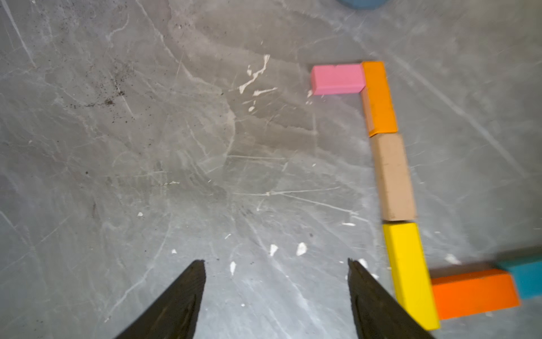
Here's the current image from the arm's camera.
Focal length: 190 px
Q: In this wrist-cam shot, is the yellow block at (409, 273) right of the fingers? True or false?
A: true
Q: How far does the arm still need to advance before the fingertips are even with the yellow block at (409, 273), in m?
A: 0.06 metres.
